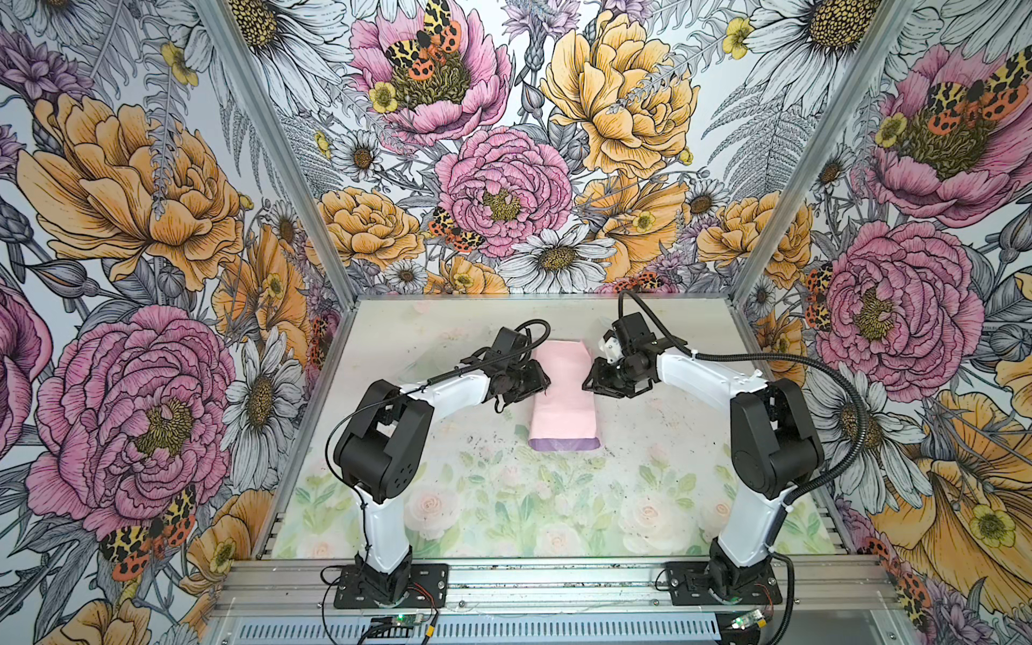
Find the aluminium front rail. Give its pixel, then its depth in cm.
(860, 610), 74.8 cm
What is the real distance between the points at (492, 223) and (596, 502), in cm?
73.1
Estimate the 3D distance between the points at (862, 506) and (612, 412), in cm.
52.3
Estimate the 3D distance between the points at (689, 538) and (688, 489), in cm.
9.7
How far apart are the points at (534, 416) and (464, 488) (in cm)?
21.4
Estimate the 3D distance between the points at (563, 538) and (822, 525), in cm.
52.4
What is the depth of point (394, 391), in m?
0.55
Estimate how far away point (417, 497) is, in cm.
86.3
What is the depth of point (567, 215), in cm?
108.1
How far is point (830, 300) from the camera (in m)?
0.91
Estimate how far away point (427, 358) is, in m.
1.10
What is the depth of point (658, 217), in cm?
108.2
